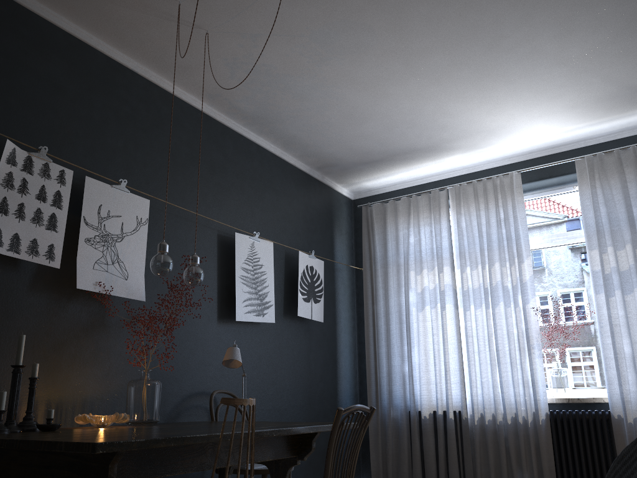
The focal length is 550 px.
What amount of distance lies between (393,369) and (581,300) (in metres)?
1.76

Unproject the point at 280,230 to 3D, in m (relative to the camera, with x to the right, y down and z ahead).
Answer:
(-0.33, -0.15, 4.77)

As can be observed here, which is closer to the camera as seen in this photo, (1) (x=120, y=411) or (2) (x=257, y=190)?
(1) (x=120, y=411)

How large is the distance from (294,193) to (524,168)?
2118 mm

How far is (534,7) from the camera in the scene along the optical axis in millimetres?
3173

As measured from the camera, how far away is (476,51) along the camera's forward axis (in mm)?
3563

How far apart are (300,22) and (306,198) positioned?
2.13 meters

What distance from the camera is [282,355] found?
452cm

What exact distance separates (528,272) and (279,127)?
2.41 metres

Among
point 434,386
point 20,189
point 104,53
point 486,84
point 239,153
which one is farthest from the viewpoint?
point 434,386

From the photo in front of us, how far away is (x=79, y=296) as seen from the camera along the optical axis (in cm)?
305

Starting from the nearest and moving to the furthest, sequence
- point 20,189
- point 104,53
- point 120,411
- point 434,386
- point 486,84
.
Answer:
point 20,189, point 120,411, point 104,53, point 486,84, point 434,386

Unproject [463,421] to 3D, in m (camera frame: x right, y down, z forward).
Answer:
(1.23, 1.47, 4.68)

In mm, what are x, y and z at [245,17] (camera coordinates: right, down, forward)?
(-427, -1346, 3220)

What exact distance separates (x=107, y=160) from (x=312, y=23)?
148 centimetres

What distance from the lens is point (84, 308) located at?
120 inches

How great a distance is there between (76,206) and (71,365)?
0.87 metres

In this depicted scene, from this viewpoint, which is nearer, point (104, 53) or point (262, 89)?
point (104, 53)

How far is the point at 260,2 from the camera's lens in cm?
310

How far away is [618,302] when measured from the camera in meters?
4.25

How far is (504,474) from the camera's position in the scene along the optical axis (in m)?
4.38

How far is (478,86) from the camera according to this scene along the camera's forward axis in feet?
13.0

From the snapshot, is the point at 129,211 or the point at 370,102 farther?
the point at 370,102
